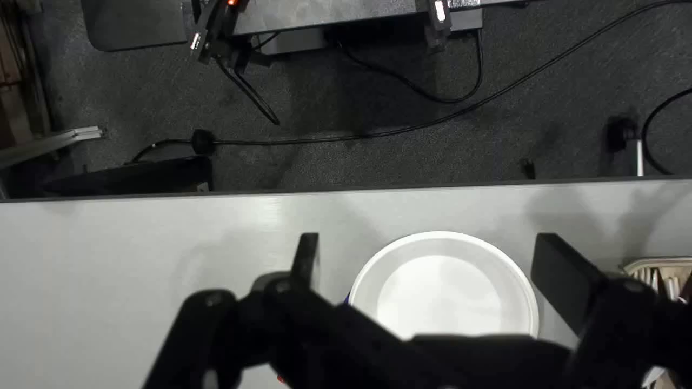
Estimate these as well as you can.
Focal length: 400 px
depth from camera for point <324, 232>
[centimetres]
About 50.5 cm.
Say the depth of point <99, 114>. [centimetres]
About 132.0 cm.
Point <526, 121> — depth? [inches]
About 44.5 in.
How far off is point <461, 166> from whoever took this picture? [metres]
About 1.181 m.
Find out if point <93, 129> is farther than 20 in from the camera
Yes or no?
Yes.
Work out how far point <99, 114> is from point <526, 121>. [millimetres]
About 1349 mm.
